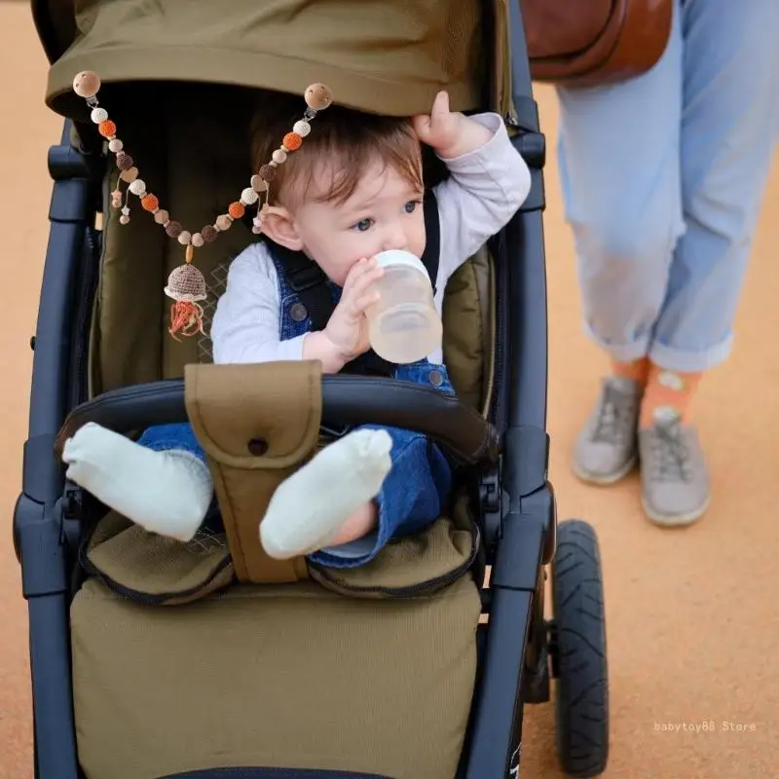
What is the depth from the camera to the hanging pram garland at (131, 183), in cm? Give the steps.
Edges: (327, 87), (175, 339)
True span across the view ≈ 26.7 cm
Apparent span = √((327 − 175)² + (339 − 87)²) = 294 px
Focal length ≈ 2740 px
Depth = focal length × true span / apparent span = 2740 × 26.7 / 294 = 248.8 cm
